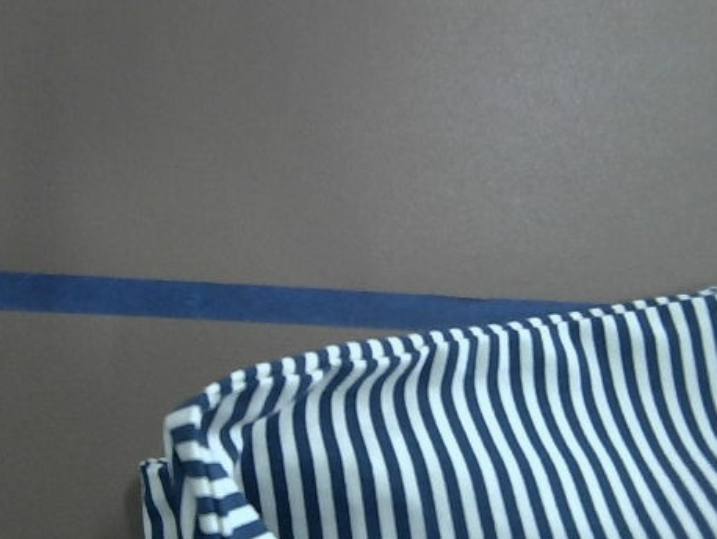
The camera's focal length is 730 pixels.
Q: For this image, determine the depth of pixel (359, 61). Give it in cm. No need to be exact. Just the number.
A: 21
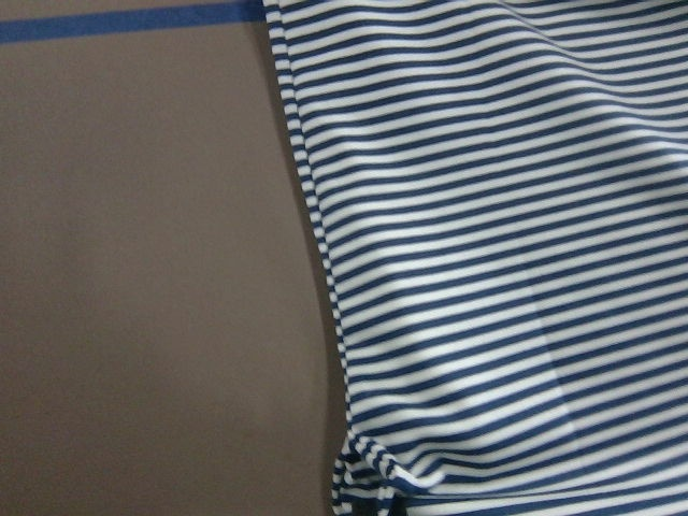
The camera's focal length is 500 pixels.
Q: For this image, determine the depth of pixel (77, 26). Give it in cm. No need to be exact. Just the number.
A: 21
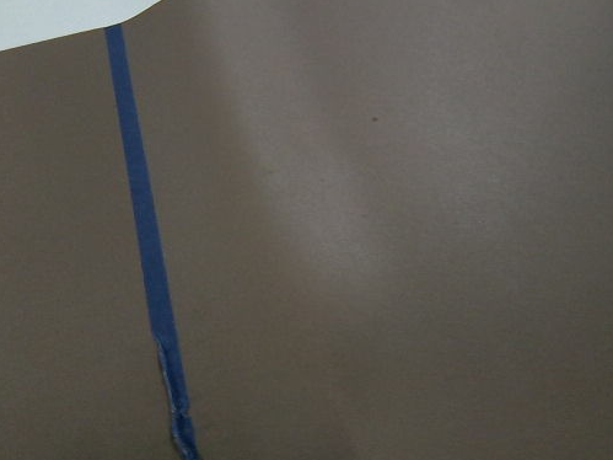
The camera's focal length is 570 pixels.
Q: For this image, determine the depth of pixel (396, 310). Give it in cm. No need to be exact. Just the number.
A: 24
